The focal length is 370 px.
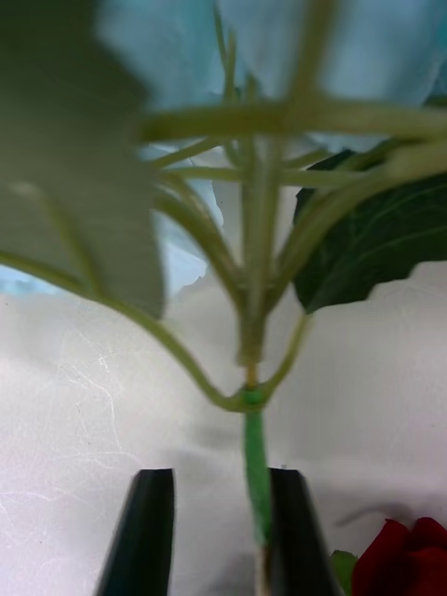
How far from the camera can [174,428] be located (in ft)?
0.39

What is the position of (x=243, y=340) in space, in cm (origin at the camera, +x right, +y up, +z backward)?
(0.7, -1.3, -10.9)

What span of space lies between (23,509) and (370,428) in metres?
0.13

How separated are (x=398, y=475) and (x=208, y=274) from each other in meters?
0.09

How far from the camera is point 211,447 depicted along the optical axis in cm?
12.0

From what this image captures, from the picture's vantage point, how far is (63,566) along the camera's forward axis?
0.471 feet

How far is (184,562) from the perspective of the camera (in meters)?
0.14

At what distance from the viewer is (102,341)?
114mm

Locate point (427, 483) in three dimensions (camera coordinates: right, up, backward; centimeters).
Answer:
(6.6, -5.9, -11.5)

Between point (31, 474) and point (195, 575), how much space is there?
2.85 inches

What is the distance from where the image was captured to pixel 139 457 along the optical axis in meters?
0.12

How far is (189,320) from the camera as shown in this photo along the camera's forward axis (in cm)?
11.0

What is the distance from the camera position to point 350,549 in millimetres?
125

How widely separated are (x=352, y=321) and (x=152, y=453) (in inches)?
3.11

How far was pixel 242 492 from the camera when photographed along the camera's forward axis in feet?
0.41

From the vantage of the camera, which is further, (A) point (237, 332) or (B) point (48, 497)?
(B) point (48, 497)

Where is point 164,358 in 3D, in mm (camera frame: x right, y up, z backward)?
(-18, -19, -113)

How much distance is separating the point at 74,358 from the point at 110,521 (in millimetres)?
66

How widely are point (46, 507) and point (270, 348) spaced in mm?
107

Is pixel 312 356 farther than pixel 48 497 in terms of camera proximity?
No
